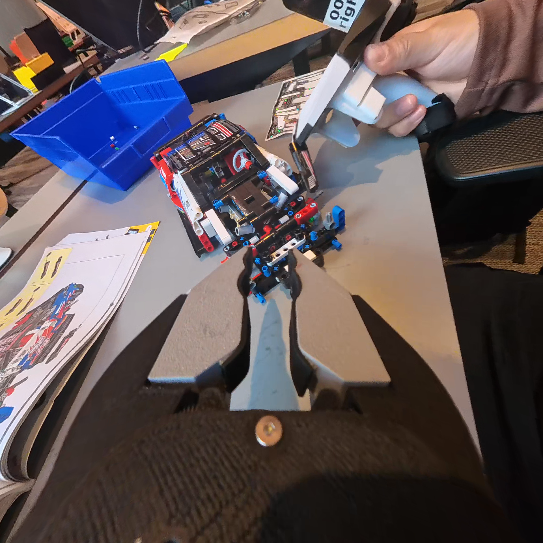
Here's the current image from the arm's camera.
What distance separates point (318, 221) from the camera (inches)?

9 in

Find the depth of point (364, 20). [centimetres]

17 cm

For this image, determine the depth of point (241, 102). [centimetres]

44 cm

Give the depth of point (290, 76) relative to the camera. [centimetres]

52 cm

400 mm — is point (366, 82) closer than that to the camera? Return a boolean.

True

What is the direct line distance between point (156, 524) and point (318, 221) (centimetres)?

21 cm

